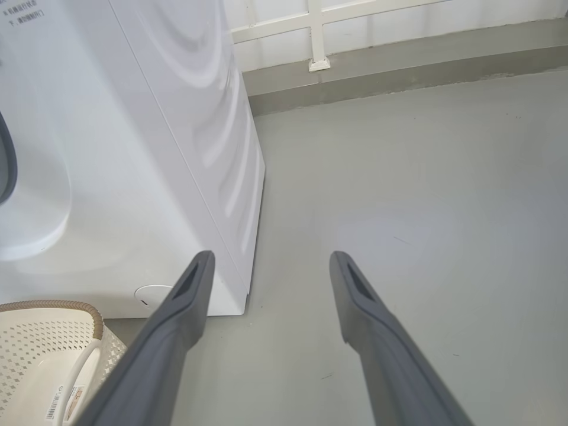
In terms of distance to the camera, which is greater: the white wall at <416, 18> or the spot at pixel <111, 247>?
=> The white wall at <416, 18>
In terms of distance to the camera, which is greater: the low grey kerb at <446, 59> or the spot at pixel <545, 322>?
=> The low grey kerb at <446, 59>
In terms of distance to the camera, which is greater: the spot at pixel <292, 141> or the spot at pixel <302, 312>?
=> The spot at pixel <292, 141>
